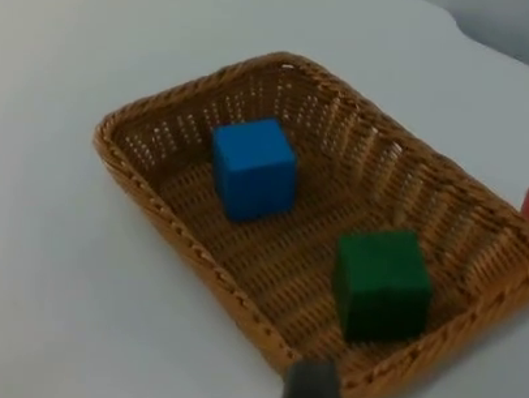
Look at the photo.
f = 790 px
Input: If the wicker basket at pixel (370, 175) rested centered on top of the green cube at pixel (381, 282), would it hide the green cube at pixel (381, 282) from a camera looking straight down?
Output: Yes
Input: Suppose the green cube at pixel (381, 282) gets packed so it sits right over the blue cube at pixel (254, 161). In the photo, does the green cube at pixel (381, 282) move left or right?
Output: Left
Input: Which way should a wrist camera swing, right or left, to re-center its view from the green cube at pixel (381, 282) to the blue cube at pixel (254, 161)?
Output: Left
Input: To slide the wicker basket at pixel (370, 175) to the horizontal centre of the photo, which way should it move, right or left?
Output: Left
Input: If you need the shorter item, which of the green cube at pixel (381, 282) or the wicker basket at pixel (370, 175) should you not choose?
Output: The wicker basket
